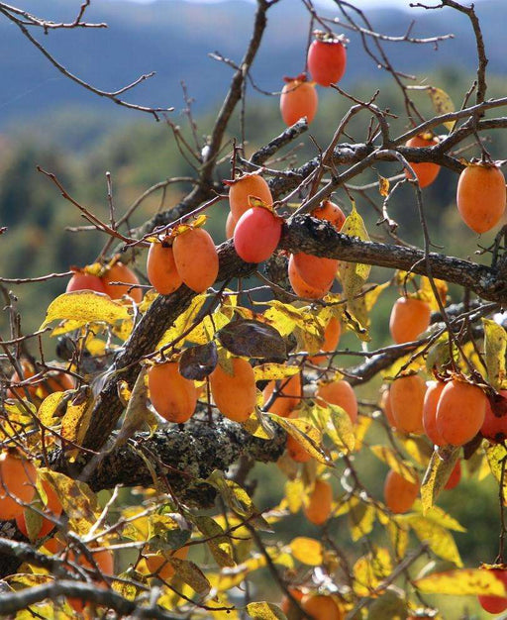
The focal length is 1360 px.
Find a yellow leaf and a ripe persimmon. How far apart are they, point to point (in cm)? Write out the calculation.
Yellow leaf: at (354, 268), depth ~ 147.9 cm
Ripe persimmon: at (235, 390), depth ~ 142.8 cm
Difference across the image ~ 18.2 cm
Depth difference = 147.9 - 142.8 = 5.1 cm
Distance = sqrt(difference across the image**2 + depth difference**2) = sqrt(18.2**2 + 5.1**2) = 18.9 cm
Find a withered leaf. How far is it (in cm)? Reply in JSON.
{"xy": [253, 340], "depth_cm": 140.4}
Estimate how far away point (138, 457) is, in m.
1.600
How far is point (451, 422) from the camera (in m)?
1.431
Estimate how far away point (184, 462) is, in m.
1.675
